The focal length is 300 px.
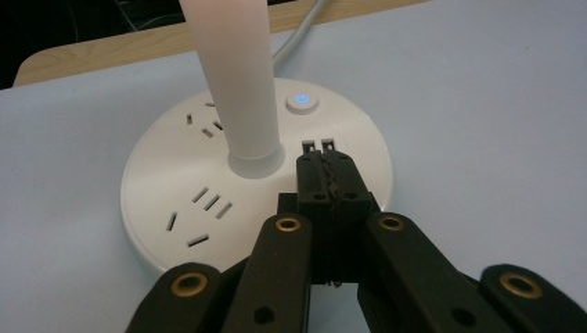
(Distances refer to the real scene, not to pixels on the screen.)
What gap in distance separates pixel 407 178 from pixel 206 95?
11.5 centimetres

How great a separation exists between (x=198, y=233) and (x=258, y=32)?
0.237 feet

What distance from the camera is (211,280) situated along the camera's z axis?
58mm

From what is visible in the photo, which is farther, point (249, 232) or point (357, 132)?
point (357, 132)

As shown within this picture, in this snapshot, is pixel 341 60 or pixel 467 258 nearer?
pixel 467 258

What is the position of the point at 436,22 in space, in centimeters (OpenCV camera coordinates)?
(12.2, -12.3, 25.5)

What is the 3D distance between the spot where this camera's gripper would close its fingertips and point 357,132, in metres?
0.04

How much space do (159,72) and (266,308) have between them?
22.1cm

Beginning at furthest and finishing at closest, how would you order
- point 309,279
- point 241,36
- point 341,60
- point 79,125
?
point 341,60
point 79,125
point 241,36
point 309,279

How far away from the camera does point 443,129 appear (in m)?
0.18

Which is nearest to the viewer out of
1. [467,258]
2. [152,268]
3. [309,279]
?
[309,279]

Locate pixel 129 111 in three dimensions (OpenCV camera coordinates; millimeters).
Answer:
(-110, -37, 200)

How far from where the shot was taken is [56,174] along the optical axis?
0.17m

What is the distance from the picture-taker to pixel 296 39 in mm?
238

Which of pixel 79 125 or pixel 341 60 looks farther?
pixel 341 60

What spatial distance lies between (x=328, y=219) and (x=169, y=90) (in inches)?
7.00

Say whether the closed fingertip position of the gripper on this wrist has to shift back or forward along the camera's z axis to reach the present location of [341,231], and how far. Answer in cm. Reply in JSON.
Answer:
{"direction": "back", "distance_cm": 3.4}

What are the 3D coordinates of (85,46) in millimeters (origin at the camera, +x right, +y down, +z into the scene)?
(-207, -119, 296)

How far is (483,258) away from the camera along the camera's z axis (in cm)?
13.1

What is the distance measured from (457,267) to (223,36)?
0.422 feet

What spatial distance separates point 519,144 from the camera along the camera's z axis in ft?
0.56

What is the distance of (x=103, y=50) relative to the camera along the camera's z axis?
0.29 meters

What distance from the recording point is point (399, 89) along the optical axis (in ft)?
0.67

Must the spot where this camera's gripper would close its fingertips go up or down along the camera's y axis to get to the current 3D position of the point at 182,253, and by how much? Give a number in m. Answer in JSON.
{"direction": "down", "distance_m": 0.023}

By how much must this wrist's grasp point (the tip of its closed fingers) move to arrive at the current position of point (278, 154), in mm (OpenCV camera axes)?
(-16, -12, 12)

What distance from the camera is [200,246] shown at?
0.11 metres

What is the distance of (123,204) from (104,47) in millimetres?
246
